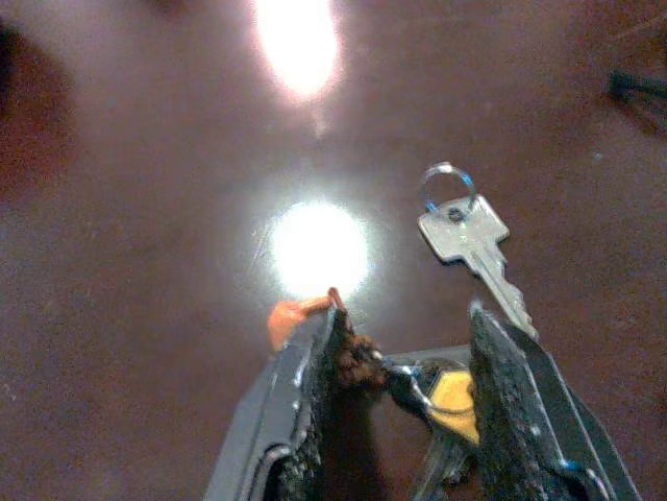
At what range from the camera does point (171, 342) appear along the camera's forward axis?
12.5 centimetres

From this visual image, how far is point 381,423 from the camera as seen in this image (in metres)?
0.110

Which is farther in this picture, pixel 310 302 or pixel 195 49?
pixel 195 49

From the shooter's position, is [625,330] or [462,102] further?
[462,102]

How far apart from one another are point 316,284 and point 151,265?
0.183 feet

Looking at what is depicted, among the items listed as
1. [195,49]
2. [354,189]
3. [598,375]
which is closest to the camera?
[598,375]

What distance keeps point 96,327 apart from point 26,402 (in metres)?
0.026

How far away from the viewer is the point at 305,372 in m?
0.079

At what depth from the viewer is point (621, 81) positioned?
0.149 meters

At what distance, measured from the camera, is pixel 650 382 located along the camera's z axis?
0.106m

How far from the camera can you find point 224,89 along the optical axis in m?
0.178

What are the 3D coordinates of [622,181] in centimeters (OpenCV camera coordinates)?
(9.1, -2.2, 13.3)

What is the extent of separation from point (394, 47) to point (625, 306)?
0.130 m

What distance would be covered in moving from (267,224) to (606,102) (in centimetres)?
12.7

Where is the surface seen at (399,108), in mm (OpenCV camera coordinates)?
(24, -54, 162)

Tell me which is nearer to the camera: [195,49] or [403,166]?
[403,166]

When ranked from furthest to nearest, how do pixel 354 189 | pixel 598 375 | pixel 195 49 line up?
pixel 195 49 > pixel 354 189 > pixel 598 375

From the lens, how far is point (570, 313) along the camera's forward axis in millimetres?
117

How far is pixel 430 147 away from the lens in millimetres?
151

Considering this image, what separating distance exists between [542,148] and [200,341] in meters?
0.128

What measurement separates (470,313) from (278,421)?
0.071m

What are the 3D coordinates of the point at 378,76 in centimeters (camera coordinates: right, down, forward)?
(1.7, -7.0, 17.1)

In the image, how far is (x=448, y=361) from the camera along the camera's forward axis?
11.3cm
